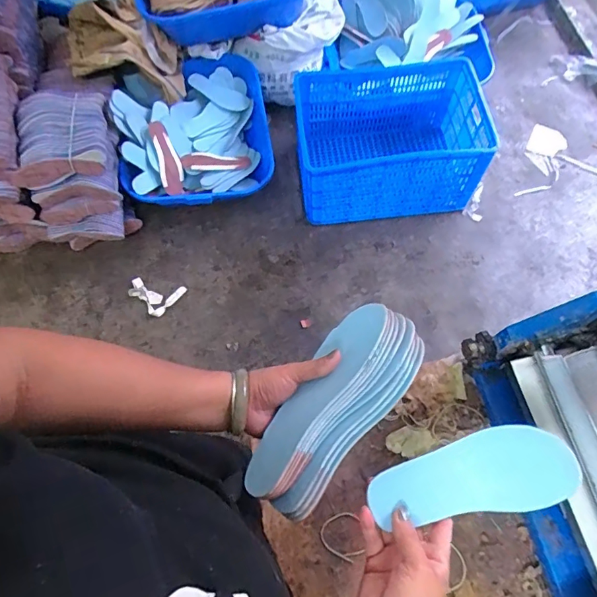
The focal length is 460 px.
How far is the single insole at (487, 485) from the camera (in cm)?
47.1
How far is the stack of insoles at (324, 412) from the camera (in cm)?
48.8
